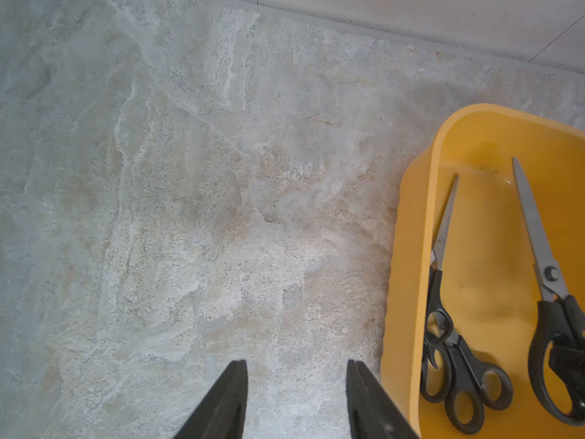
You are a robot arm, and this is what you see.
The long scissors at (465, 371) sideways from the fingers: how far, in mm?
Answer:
right by 141
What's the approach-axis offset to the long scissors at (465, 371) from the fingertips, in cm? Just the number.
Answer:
7.2
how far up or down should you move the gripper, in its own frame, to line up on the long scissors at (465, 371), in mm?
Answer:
down by 107
